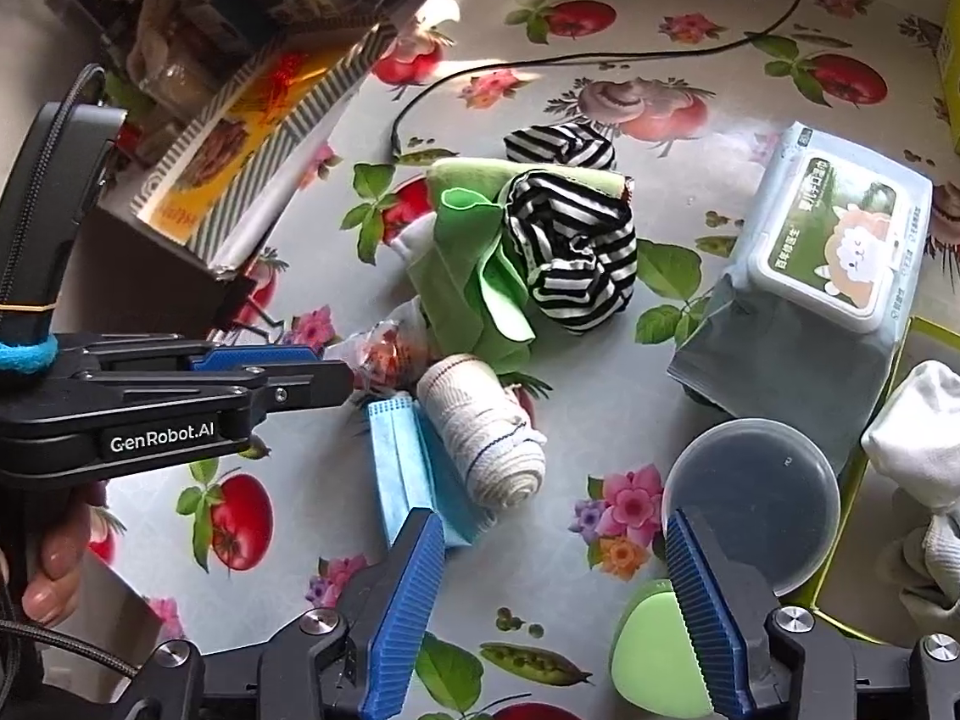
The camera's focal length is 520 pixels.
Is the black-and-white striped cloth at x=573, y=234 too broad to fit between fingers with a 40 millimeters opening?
yes
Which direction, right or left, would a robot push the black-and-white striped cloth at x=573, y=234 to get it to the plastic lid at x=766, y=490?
right
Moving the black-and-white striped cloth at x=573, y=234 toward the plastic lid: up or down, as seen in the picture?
down
